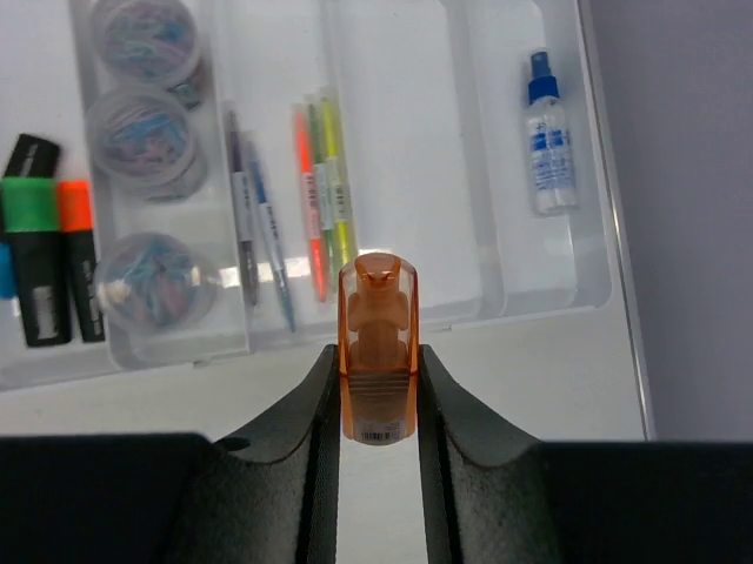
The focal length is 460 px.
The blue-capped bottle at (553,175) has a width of 3.2 cm.
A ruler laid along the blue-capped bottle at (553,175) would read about 13.2 cm.
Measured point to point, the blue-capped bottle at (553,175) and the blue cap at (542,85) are 7.3 cm apart.
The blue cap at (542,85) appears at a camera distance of 36.7 cm.
